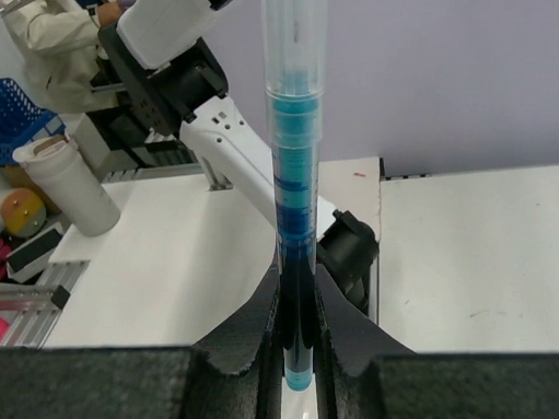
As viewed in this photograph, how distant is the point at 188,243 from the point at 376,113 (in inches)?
14.98

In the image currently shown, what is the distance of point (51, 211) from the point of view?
232.1 centimetres

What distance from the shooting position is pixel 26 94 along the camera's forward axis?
236.2cm

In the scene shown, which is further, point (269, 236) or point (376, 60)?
point (269, 236)

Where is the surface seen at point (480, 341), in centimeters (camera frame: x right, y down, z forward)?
(23.7, 15.6, 49.1)

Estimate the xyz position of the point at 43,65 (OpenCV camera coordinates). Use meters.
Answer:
(-0.787, -0.482, 1.468)

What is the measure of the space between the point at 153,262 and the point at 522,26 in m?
0.655

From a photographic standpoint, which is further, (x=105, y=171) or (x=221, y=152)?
(x=105, y=171)

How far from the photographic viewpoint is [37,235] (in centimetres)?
214.7

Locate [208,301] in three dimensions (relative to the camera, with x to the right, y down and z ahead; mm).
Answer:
(-104, 135, 638)

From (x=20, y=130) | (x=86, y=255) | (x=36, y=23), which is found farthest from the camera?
(x=20, y=130)

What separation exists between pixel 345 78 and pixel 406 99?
0.337 ft

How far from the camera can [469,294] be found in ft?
1.761

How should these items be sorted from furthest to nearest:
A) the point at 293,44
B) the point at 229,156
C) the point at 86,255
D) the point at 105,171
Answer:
1. the point at 105,171
2. the point at 86,255
3. the point at 229,156
4. the point at 293,44

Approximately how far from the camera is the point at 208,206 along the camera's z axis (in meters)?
0.793

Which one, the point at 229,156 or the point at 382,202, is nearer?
the point at 229,156

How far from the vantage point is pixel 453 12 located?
0.563 m

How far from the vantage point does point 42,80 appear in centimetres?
151.9

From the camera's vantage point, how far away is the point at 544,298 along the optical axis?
1.660 ft

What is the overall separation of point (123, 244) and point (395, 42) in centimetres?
56.6

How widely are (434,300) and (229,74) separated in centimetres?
45.6

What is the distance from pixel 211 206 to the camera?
2.593 feet

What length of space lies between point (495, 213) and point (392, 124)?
21.6 cm
